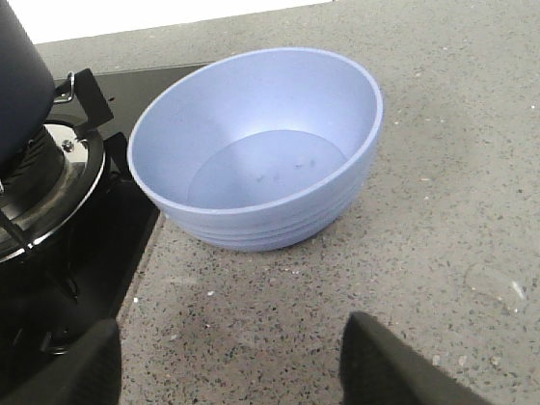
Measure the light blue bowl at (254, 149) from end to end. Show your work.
True size ≈ 14.1 cm
Edge pixels: (128, 149), (374, 149)
Apparent size = 374 - 128 = 246 px
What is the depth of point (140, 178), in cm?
26.3
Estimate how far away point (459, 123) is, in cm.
33.6
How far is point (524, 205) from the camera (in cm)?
27.8
